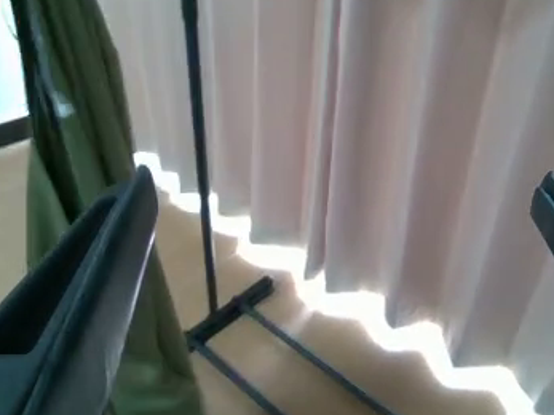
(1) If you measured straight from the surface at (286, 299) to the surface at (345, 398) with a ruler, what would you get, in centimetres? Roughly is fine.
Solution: 30 centimetres
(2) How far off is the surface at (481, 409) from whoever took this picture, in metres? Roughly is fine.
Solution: 1.01 metres
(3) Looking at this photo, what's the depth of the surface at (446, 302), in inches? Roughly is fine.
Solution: 41 inches
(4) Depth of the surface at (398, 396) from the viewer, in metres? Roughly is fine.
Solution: 1.05 metres
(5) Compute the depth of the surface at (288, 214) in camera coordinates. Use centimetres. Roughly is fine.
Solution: 119 centimetres
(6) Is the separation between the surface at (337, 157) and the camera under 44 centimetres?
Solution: No
